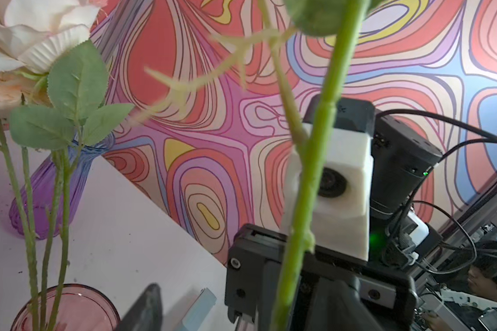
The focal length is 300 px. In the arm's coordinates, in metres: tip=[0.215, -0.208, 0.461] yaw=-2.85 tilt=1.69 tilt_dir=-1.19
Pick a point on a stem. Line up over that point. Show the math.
Stem: pixel (304, 194)
Where the gripper would land: below the picture
Gap right in the picture: about -0.004 m
Gap up in the picture: about 0.005 m
Picture right, in the arm's axes = (cos(yaw), sin(yaw)) = (cos(-2.85), sin(-2.85)) = (-0.958, -0.287)
Picture up, in the arm's axes = (-sin(yaw), cos(yaw)) = (0.287, -0.958)
Move = gap right * picture right + gap up * picture up = -0.004 * (-0.958, -0.287) + 0.005 * (0.287, -0.958) = (0.005, -0.004) m
New position = tip + move = (0.215, -0.208) + (0.005, -0.004) = (0.220, -0.212) m
Length of the move = sqrt(0.005^2 + (-0.004)^2) = 0.006 m
Already lined up (within 0.02 m)? 0.006 < 0.02, so yes
